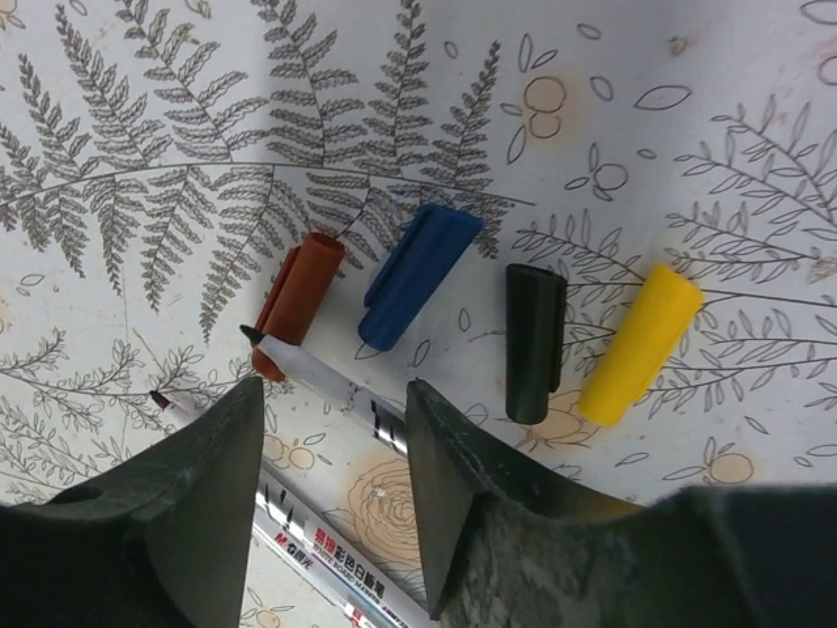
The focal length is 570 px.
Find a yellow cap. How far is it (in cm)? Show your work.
Pixel: (668, 300)
Edge pixels: (591, 421), (683, 278)
Apparent size = sqrt((683 - 591)^2 + (421 - 278)^2) = 170 px
Real size ≈ 4.1 cm
Distance = focal length * real size / apparent size = 570 * 4.1 / 170 = 13.7 cm
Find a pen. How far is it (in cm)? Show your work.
Pixel: (296, 533)
Edge pixels: (310, 583), (348, 543)
Apparent size = sqrt((348 - 310)^2 + (583 - 543)^2) = 55 px
Real size ≈ 1.8 cm
Distance = focal length * real size / apparent size = 570 * 1.8 / 55 = 18.7 cm
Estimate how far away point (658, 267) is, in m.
0.129
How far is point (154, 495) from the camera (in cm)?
7.2
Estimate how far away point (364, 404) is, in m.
0.153
